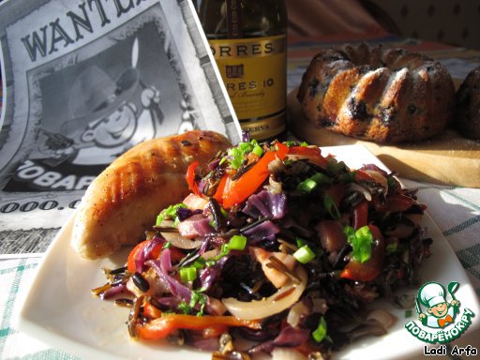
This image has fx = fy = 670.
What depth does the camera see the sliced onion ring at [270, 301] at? 42.5 centimeters
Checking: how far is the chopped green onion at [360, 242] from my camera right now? 44.6 centimeters
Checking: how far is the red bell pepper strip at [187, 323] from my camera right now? 42.4 centimeters
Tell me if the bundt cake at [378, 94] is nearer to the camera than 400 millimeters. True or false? false
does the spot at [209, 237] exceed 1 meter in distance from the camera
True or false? false
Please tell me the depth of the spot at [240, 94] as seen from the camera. 71.2 centimeters
